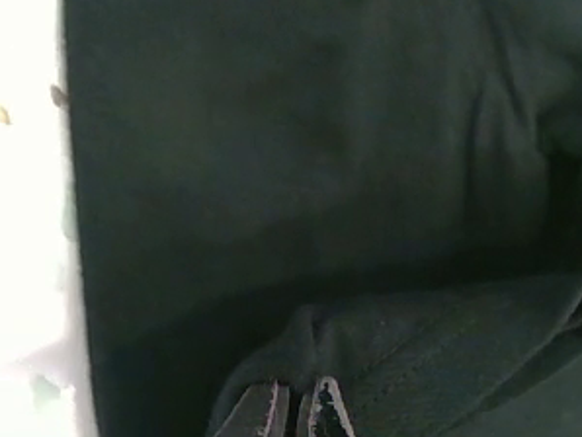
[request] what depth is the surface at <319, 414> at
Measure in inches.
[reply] 4.4 inches
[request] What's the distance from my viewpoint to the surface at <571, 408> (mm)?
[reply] 228 millimetres
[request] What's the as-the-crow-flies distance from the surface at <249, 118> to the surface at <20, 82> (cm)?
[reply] 5.0 centimetres
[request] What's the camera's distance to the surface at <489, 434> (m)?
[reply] 0.215 metres
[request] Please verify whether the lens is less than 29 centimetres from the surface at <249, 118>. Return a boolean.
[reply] true
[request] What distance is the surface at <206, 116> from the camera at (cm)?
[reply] 17.5 centimetres
